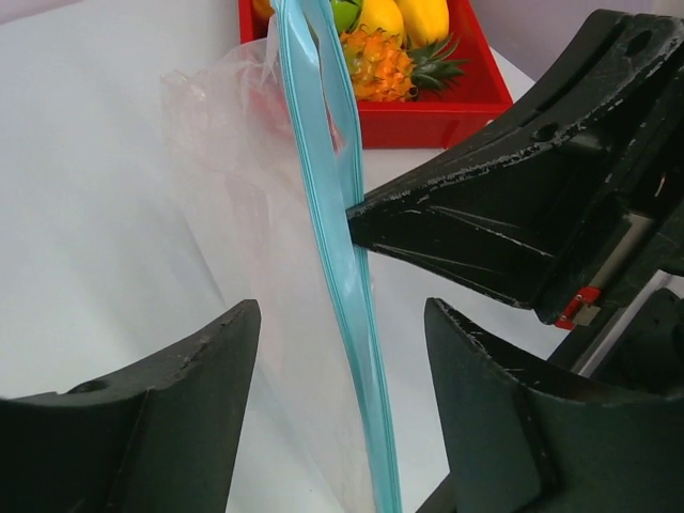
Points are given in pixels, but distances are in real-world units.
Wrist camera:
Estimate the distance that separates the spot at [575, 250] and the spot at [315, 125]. Close to 0.099 meters.
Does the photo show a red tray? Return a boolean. true
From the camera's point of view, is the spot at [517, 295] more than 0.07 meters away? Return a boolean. true
